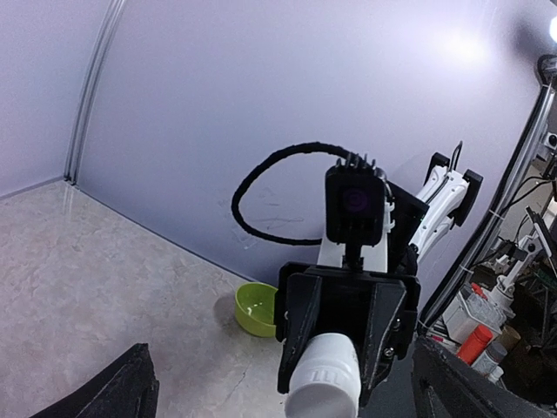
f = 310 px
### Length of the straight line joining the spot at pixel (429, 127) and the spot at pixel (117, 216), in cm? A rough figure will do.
A string stretched from the spot at pixel (429, 127) to the spot at pixel (117, 216) would measure 70 centimetres.

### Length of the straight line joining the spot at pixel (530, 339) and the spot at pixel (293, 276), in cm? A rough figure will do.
A string stretched from the spot at pixel (530, 339) to the spot at pixel (293, 276) would measure 361 centimetres.

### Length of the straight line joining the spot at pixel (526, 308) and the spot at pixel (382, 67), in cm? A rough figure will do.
A string stretched from the spot at pixel (526, 308) to the spot at pixel (382, 67) would measure 382 centimetres.

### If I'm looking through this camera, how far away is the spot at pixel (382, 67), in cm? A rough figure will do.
Measured from the camera, the spot at pixel (382, 67) is 55 centimetres away.

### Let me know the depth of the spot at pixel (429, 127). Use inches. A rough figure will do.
The spot at pixel (429, 127) is at a depth of 22 inches.

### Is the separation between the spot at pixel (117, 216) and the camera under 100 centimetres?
Yep

